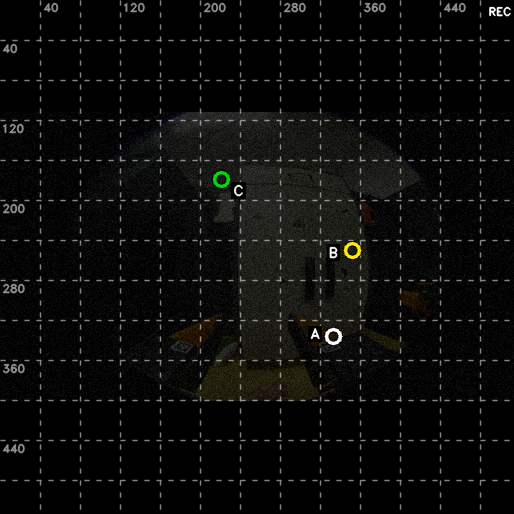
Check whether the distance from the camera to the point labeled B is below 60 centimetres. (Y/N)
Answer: Y
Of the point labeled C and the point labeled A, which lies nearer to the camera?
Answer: The point labeled A
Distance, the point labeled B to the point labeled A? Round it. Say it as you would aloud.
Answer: Forty-three centimetres
